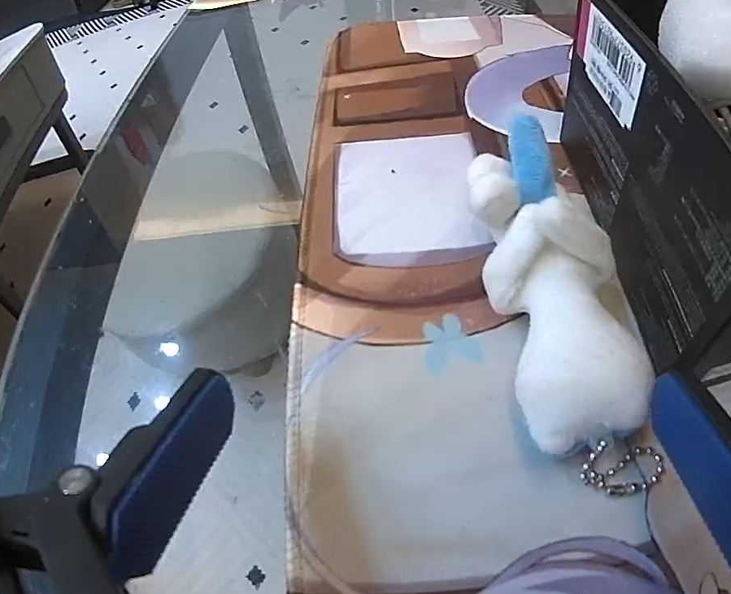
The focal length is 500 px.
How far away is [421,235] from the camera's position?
17.0 centimetres

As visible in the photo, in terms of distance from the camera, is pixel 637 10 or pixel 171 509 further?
pixel 637 10

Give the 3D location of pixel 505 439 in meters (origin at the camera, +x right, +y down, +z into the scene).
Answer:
(0.036, 0.039, 0.126)

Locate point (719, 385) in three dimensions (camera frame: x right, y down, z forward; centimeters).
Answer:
(10.2, 3.0, 12.0)

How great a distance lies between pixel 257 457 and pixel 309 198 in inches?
3.90

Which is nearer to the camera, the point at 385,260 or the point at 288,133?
the point at 385,260

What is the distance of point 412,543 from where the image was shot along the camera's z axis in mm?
115

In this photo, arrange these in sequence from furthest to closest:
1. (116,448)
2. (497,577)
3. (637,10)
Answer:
(637,10) > (497,577) > (116,448)

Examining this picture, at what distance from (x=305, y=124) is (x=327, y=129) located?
0.054ft

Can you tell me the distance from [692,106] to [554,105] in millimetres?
125

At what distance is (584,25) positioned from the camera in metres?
0.135

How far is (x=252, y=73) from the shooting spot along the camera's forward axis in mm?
262

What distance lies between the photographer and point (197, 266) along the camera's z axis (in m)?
0.184

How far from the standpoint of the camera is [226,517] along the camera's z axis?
12.8 cm

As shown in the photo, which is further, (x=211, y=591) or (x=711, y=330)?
(x=211, y=591)

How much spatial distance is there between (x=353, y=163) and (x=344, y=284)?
0.060 meters

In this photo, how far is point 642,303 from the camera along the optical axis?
131 millimetres

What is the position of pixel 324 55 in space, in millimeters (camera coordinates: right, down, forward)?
(-26, -133, 256)

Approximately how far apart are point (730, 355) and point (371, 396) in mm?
98

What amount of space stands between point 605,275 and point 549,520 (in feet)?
0.237

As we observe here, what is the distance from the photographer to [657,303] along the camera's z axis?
0.121 metres

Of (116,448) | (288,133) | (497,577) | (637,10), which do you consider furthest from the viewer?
(288,133)

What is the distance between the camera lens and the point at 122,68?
4.193 ft
